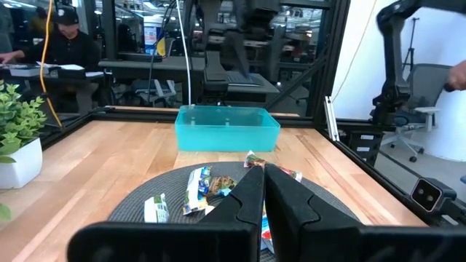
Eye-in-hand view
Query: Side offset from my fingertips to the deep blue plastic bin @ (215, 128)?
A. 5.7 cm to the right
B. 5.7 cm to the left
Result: B
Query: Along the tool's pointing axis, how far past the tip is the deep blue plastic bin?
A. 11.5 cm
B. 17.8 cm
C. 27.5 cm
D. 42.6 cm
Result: D
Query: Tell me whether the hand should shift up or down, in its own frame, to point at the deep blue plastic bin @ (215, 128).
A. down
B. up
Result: A
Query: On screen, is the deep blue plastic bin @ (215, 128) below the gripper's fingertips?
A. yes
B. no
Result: B
